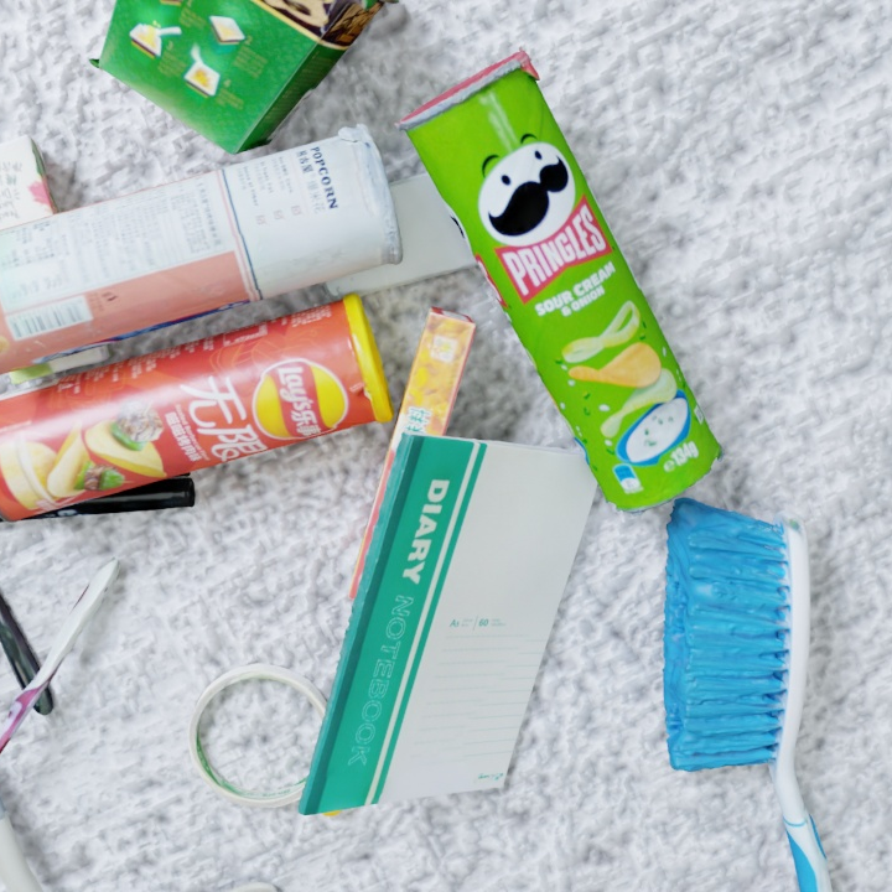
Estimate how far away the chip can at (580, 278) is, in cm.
58.4
